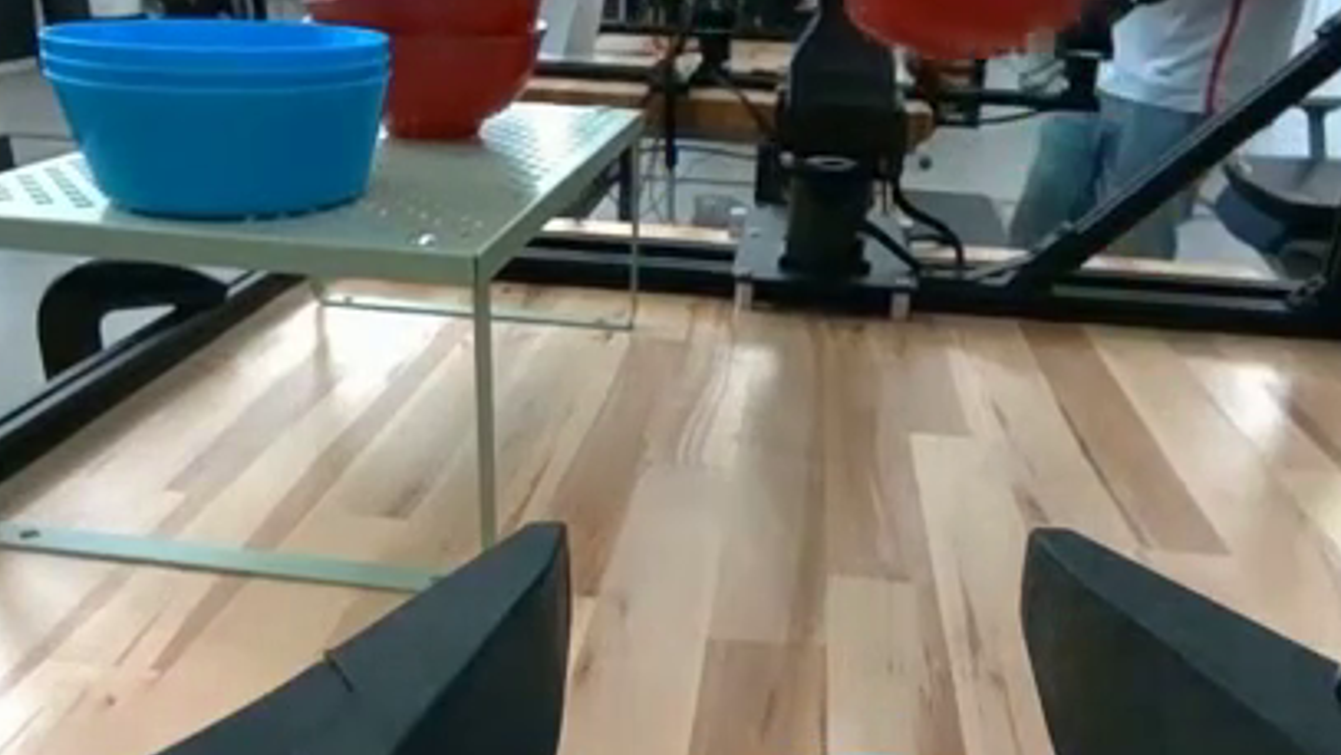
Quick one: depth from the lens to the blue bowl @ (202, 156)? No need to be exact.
~0.36 meters.
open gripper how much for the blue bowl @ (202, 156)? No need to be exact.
~0.04 meters.
